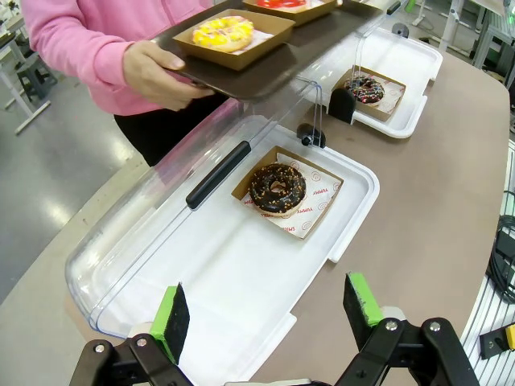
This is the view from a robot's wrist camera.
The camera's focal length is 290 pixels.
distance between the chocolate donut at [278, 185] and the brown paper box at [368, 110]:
27 centimeters
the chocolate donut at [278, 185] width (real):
9 centimeters
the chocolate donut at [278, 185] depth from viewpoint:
48 centimeters
